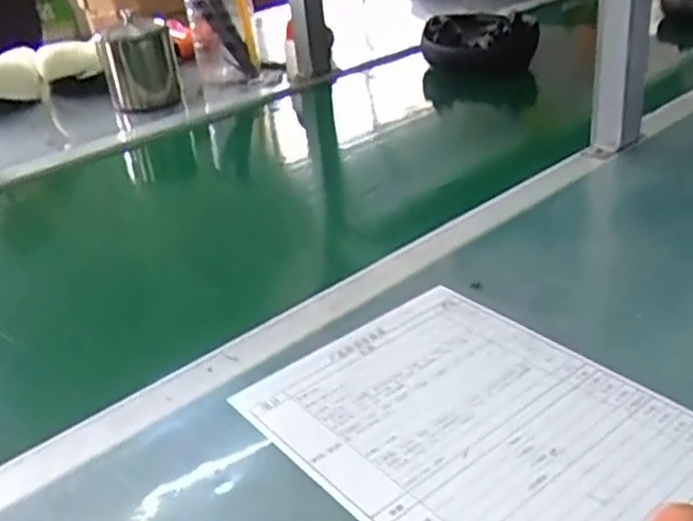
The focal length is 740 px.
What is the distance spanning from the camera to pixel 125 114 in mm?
1194

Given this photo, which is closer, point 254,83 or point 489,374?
point 489,374

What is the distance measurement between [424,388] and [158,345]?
137.4cm

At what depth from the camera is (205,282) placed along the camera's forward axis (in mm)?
1669

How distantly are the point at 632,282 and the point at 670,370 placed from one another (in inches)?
3.86

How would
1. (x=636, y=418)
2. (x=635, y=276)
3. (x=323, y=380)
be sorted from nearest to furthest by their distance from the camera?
(x=636, y=418)
(x=323, y=380)
(x=635, y=276)

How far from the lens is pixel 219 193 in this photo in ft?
4.789

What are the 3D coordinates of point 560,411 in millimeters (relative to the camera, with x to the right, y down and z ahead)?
(139, 98, 480)

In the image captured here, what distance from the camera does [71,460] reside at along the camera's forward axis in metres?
0.490

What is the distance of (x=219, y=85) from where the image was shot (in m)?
1.251

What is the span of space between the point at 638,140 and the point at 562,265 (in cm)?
26.9

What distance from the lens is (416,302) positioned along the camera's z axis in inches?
23.71

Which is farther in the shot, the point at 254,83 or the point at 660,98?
the point at 660,98

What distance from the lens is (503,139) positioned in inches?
49.88

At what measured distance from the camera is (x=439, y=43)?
1.209 meters

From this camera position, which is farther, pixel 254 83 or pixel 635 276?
pixel 254 83

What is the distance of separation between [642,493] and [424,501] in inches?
4.81

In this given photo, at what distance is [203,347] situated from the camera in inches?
70.72

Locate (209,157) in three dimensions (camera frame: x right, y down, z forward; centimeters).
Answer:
(-24.9, -18.7, 136.2)

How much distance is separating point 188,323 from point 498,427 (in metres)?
1.350

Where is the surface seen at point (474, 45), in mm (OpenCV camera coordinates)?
(204, -343, 1191)

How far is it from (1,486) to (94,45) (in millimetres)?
983

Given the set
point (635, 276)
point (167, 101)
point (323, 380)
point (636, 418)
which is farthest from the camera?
point (167, 101)
